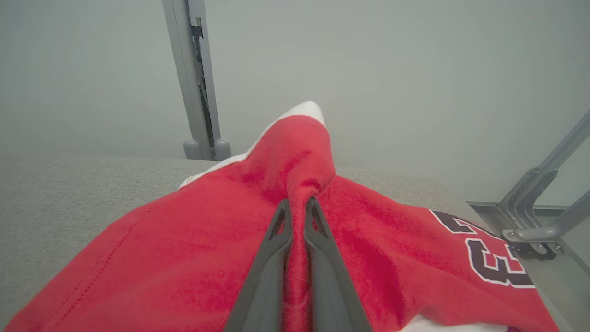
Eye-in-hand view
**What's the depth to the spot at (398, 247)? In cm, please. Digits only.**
18.5

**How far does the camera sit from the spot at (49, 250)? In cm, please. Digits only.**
17.9

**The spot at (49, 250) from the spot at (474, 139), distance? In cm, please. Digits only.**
81.5

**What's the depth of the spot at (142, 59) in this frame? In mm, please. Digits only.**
457

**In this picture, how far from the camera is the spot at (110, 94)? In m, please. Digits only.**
0.496

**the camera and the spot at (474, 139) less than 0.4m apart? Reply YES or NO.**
NO.

